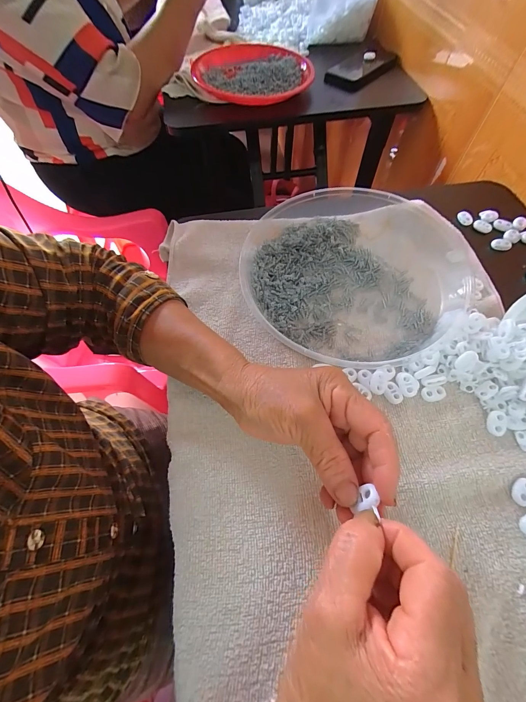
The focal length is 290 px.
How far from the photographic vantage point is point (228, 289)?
34.3 cm

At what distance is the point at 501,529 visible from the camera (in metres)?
0.230

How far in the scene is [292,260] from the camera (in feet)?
1.145

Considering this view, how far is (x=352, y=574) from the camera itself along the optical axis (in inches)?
5.42

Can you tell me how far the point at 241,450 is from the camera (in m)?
0.259

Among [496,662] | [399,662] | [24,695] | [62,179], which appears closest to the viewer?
[399,662]

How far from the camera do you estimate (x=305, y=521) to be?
0.233 m

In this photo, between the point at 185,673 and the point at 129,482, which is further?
the point at 129,482

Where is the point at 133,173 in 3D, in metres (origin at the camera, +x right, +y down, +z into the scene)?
(-0.325, -0.446, 0.738)

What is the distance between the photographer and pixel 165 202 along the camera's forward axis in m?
0.797

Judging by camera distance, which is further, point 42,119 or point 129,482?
point 42,119

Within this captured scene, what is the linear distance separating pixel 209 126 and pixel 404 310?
50.3cm

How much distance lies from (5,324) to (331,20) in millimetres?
931

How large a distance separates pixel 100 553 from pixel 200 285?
0.881 ft

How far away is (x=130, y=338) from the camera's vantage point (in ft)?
0.877

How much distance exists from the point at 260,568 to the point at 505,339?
0.958 ft

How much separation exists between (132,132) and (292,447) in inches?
32.39

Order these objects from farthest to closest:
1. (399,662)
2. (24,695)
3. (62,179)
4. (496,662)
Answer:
(62,179), (496,662), (24,695), (399,662)

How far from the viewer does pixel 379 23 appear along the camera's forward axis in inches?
26.01

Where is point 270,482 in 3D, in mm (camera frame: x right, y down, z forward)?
(6, 110, 247)

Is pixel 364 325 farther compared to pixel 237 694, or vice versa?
pixel 364 325

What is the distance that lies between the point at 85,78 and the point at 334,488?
80.8cm

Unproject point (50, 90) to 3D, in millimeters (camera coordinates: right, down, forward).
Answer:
(-425, -521, 589)
